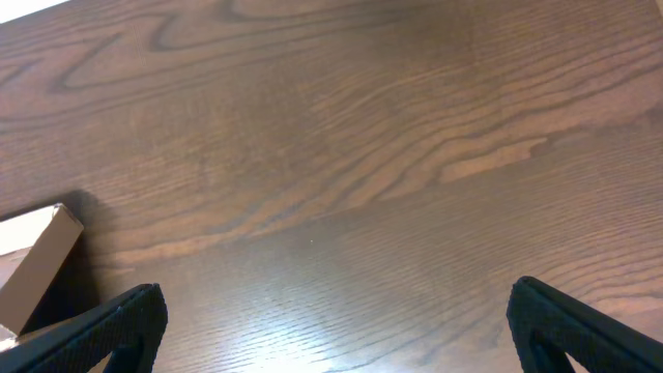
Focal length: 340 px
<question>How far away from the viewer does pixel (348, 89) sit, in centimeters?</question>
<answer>about 38.3 centimeters</answer>
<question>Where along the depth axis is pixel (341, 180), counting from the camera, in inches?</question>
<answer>about 14.8 inches</answer>
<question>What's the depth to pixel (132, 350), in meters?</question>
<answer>about 0.070 meters</answer>
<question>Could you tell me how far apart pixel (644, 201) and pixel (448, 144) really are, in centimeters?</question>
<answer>about 20.7 centimeters</answer>
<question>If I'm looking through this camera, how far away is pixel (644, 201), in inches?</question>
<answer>about 13.6 inches</answer>
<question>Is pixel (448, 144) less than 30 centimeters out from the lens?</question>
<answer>nope</answer>
